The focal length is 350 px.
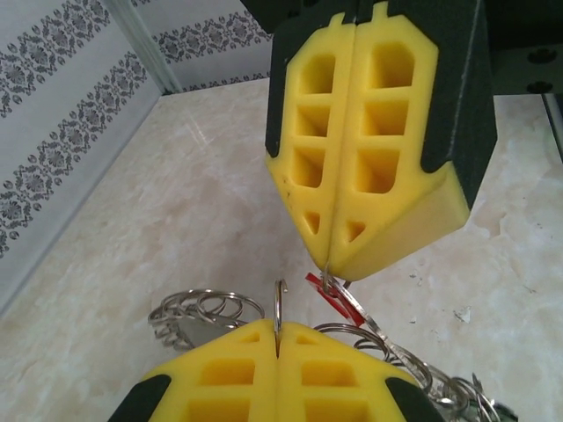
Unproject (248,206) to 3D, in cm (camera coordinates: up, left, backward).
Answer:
(1.1, 3.7, -48.0)

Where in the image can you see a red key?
[332, 297]

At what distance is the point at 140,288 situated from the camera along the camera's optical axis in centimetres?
45.0

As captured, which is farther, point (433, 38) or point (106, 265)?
point (106, 265)

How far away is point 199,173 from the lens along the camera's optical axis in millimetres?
565

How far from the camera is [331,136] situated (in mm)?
87

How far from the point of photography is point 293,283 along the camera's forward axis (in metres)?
0.380

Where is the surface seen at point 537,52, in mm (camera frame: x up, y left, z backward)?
(46, -75, -98)

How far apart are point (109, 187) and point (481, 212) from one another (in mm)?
589

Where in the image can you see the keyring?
(201, 309)

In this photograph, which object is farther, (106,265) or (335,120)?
(106,265)

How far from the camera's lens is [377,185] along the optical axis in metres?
0.090

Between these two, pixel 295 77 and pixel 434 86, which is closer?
pixel 434 86

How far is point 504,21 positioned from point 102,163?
738 mm

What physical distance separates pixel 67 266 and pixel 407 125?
58.0 cm

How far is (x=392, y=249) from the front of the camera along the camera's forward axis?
0.090m

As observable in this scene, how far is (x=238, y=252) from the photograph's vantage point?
17.06 inches

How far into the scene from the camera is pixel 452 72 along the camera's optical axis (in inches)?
2.71

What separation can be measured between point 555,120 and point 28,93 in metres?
0.772
